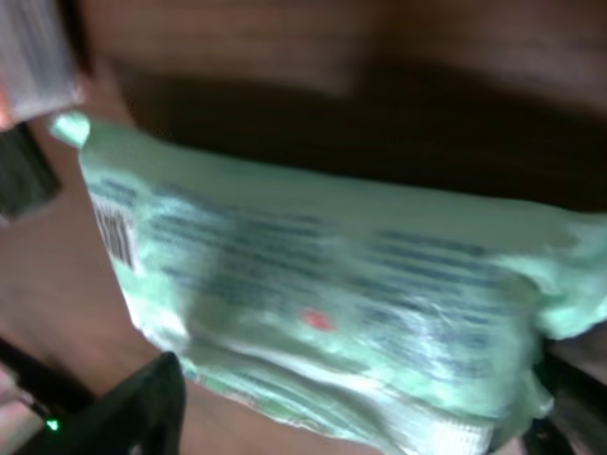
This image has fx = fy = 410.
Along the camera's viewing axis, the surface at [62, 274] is 0.24 metres out.
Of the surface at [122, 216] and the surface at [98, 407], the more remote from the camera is the surface at [122, 216].
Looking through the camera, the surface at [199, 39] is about 0.09 metres away.
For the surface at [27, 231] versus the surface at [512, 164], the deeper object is the surface at [27, 231].
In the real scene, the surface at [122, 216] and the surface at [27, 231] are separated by 0.18 metres, point to point.
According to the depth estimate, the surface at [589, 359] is 0.08 metres from the camera.
